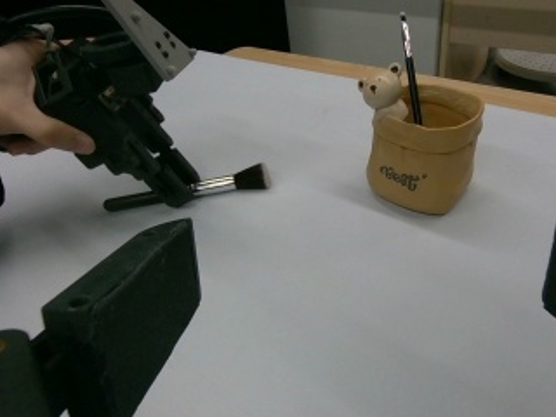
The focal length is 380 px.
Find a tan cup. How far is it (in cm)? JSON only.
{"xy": [419, 162], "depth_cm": 26.3}
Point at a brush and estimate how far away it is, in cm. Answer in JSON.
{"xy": [251, 178], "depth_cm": 33.6}
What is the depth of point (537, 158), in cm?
33.8
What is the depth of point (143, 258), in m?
0.07
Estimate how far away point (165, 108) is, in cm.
49.7
